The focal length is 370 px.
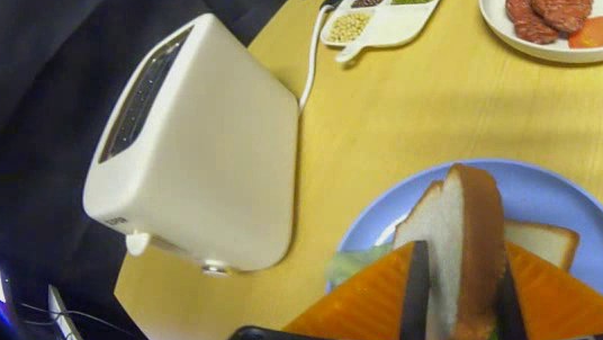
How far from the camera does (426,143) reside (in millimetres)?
297

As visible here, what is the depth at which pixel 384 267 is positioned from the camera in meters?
0.128

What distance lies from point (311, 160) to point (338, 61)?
0.450 feet

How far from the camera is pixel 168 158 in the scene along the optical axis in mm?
242

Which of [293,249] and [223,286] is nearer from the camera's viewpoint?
[293,249]

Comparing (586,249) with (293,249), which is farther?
(293,249)

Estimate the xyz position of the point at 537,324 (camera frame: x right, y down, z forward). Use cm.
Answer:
(5.5, 5.1, 7.6)

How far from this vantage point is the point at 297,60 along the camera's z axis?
0.477 metres

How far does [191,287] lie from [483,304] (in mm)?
364

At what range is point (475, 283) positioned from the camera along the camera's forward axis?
0.336ft

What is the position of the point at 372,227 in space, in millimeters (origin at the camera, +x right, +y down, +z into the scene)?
(48, 48, 260)

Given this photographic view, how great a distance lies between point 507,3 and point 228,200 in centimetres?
33.8

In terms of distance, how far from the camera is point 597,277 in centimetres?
16.0

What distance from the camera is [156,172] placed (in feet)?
0.775

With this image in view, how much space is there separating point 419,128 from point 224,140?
16.6 centimetres

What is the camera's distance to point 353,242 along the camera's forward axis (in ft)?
0.843

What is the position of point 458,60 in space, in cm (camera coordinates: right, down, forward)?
(15.0, -12.3, 32.0)

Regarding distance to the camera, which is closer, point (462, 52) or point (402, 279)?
point (402, 279)

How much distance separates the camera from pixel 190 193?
257mm

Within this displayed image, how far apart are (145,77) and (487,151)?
32.5 cm

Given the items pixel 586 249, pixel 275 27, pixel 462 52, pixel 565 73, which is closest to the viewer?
pixel 586 249

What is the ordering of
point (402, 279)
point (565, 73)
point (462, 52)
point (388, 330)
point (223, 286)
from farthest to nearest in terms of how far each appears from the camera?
point (223, 286) → point (462, 52) → point (565, 73) → point (402, 279) → point (388, 330)

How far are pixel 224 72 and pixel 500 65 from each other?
250 mm
